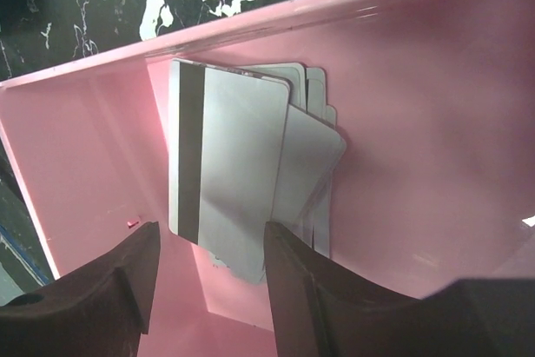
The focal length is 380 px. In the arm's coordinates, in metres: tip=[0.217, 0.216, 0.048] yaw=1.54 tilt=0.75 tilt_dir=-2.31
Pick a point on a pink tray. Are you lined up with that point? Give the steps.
Pink tray: at (444, 46)
Going straight down, the gripper lands at: (225, 204)
Offset right in the picture ~ 0.069 m
Offset up in the picture ~ 0.067 m
Picture right, in the arm's axes = (cos(yaw), sin(yaw)) = (cos(1.54), sin(1.54)) = (0.031, 1.000)
Picture up, in the arm's axes = (-sin(yaw), cos(yaw)) = (-1.000, 0.031)
Move = offset right * picture right + offset up * picture up = 0.069 * (0.031, 1.000) + 0.067 * (-1.000, 0.031) = (-0.065, 0.071) m
New position = tip + move = (0.217, 0.216) + (-0.065, 0.071) = (0.152, 0.287) m
Distance to move = sqrt((-0.065)**2 + 0.071**2) = 0.096 m
Lined up (within 0.02 m)? 0.096 >= 0.02, so no
